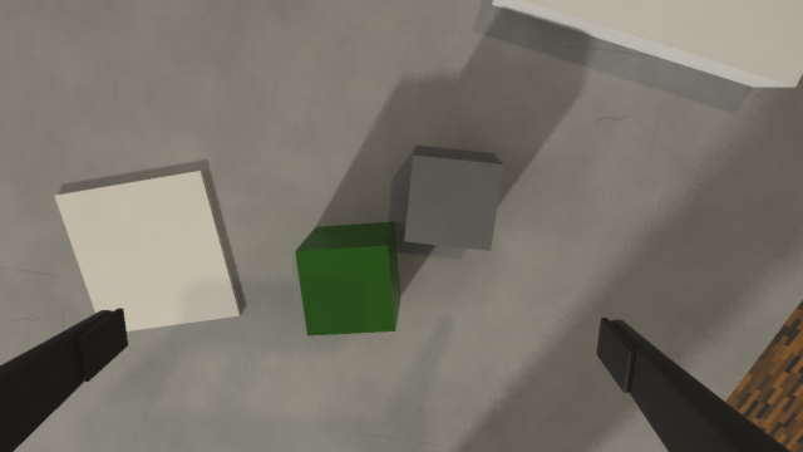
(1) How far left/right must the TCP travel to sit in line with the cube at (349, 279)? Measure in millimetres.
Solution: left by 12
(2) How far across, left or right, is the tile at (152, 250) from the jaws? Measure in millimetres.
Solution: left by 109
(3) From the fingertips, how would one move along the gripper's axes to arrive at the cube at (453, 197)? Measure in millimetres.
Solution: right by 28; up by 15; forward by 80
